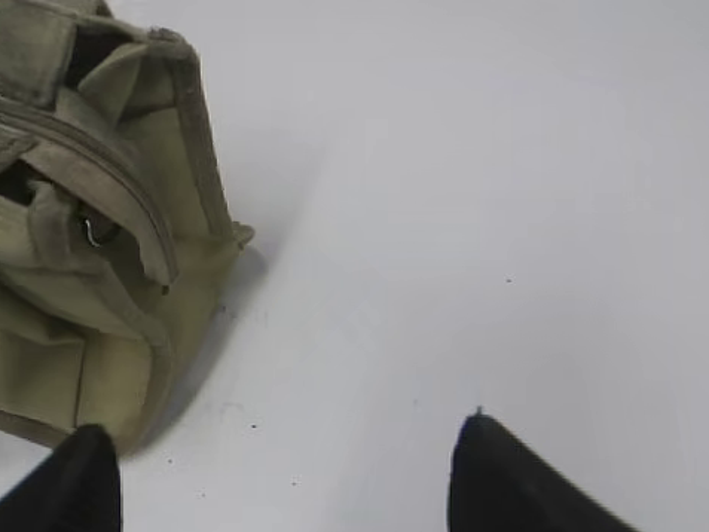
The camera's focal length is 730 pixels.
Right now, the bag at (27, 238) is one hundred forty-five millimetres from the gripper tips.
